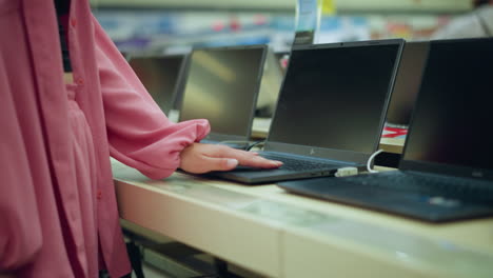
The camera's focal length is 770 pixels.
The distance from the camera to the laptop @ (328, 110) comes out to 1.46 m.
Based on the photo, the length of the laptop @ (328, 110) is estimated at 0.37 m.
